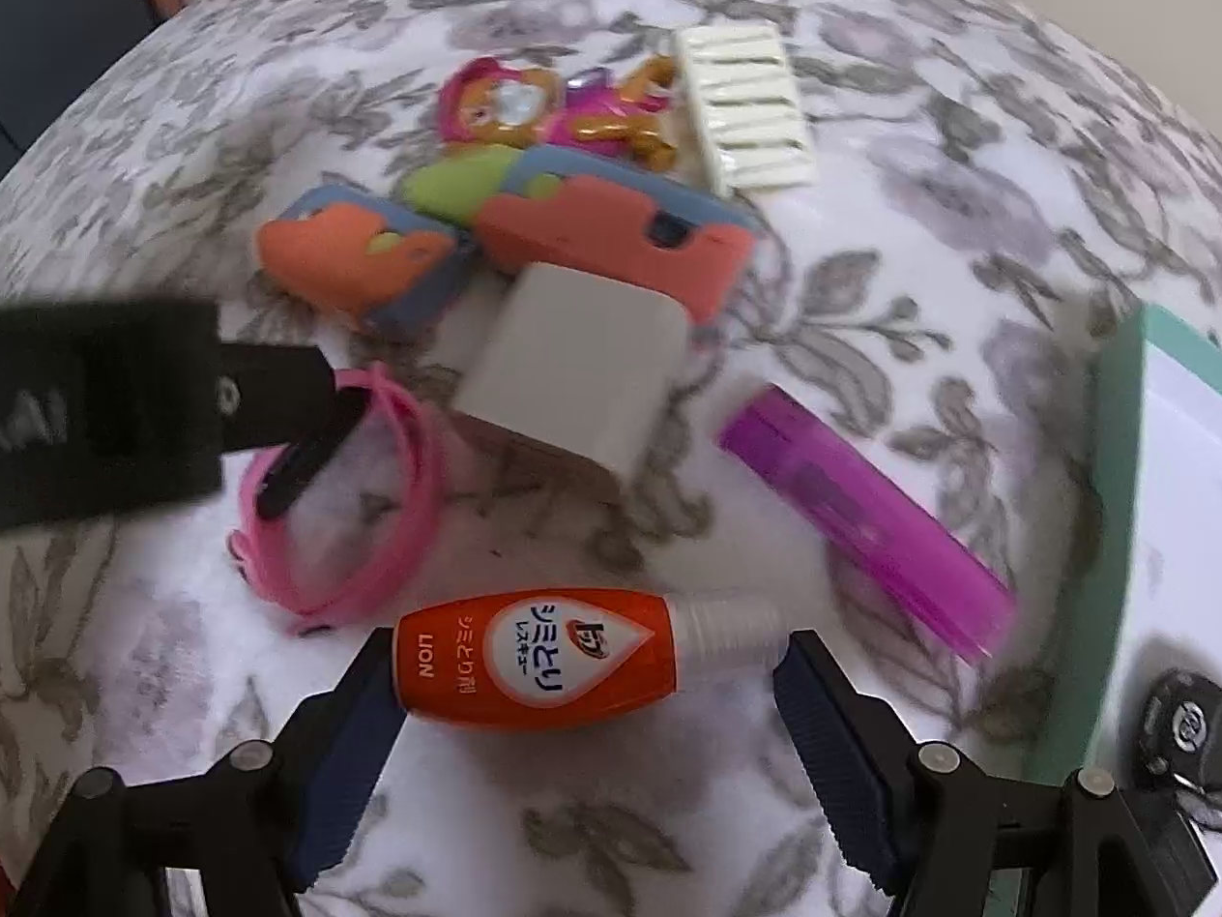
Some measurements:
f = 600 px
how wide the orange stain-remover bottle is? Answer: roughly 2.4 centimeters
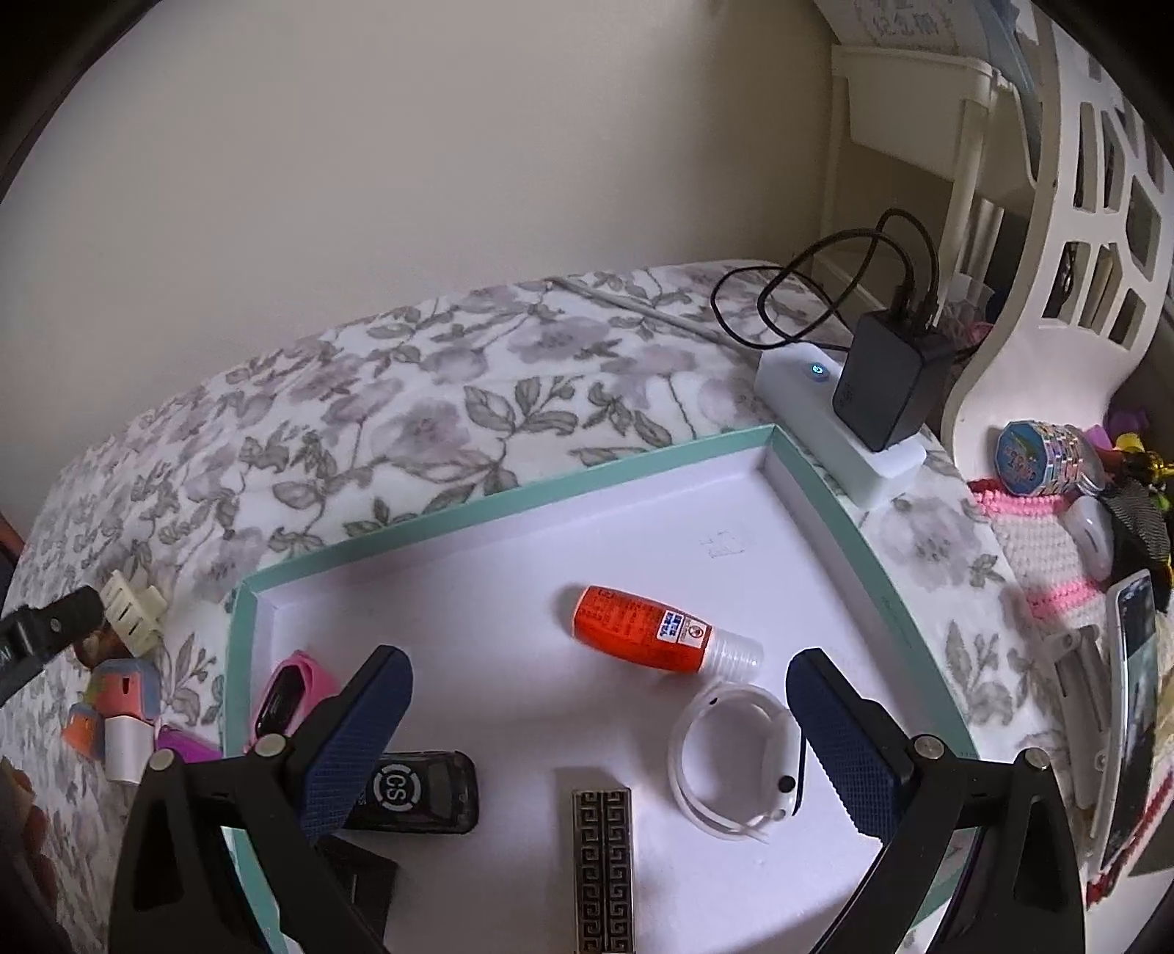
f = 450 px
how wide the orange bottle is? Answer: roughly 2.3 centimeters
